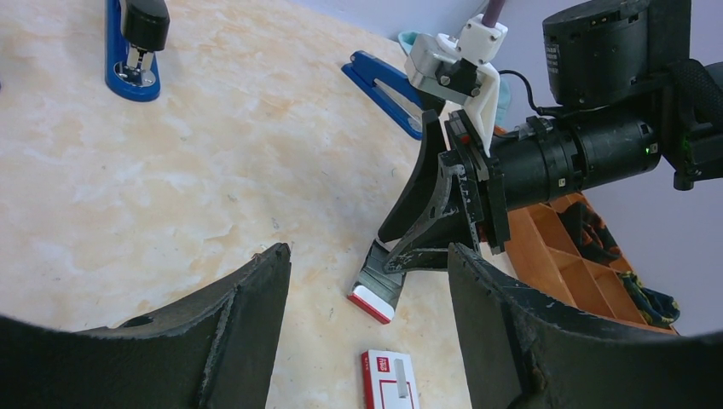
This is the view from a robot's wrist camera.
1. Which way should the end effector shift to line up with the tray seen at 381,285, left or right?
Right
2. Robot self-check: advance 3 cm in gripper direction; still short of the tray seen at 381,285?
Yes
